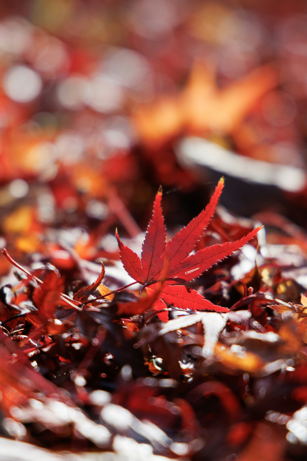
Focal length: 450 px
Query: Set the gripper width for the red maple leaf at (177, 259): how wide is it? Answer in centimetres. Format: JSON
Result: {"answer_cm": 5.5}
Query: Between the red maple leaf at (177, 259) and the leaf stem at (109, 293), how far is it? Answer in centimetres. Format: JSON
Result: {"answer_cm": 2.6}
